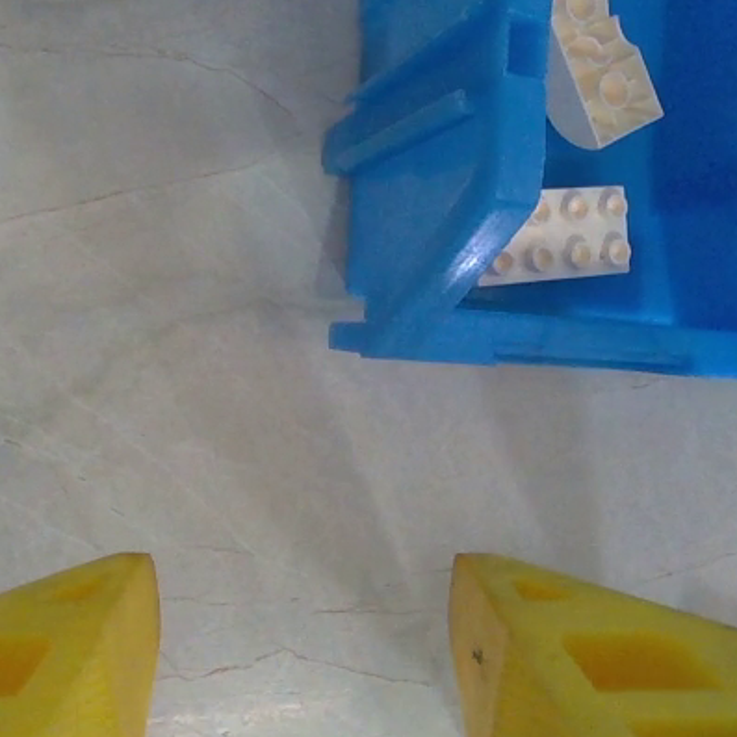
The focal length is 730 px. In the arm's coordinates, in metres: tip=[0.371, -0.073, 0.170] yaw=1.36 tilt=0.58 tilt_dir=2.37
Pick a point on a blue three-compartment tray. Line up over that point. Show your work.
Blue three-compartment tray: at (448, 169)
Spot straight below the gripper: (147, 443)
Gap right in the image ~ 0.056 m
Gap up in the image ~ 0.071 m
Image right, in the arm's axes = (cos(yaw), sin(yaw)) = (cos(1.36), sin(1.36)) = (0.209, 0.978)
Image up, in the arm's axes = (-sin(yaw), cos(yaw)) = (-0.978, 0.209)
Move = gap right * image right + gap up * image up = 0.056 * (0.209, 0.978) + 0.071 * (-0.978, 0.209) = (-0.058, 0.070) m
Goal = tip + move = (0.371, -0.073) + (-0.058, 0.070) = (0.313, -0.003) m
Distance to move = sqrt((-0.058)**2 + 0.070**2) = 0.091 m
Lined up already (within 0.02 m)? 0.091 >= 0.02, so no
